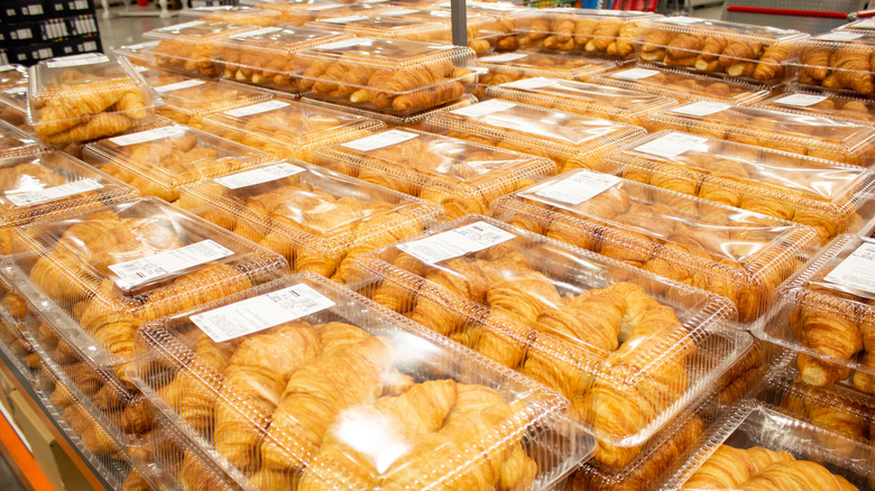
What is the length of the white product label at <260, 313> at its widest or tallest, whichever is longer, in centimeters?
~10.9 centimeters
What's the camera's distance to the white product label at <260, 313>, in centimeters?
~66.1 centimeters
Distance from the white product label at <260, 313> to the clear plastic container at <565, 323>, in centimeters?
~24.7 centimeters
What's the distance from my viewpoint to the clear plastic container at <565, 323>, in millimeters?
~654 millimeters
